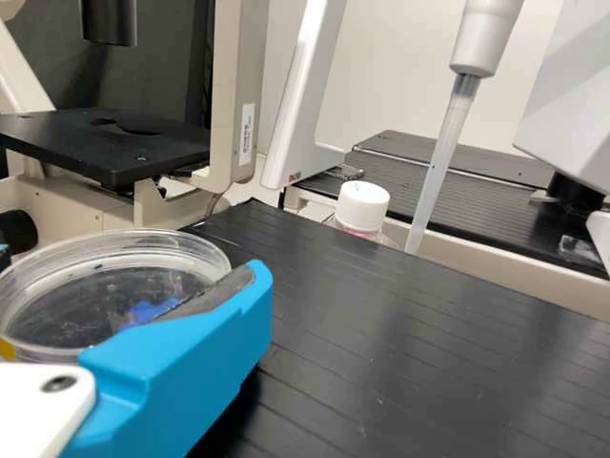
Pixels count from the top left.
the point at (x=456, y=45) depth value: 31.7 cm
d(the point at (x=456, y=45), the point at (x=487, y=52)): 2.5 cm
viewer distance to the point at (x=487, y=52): 30.2 cm
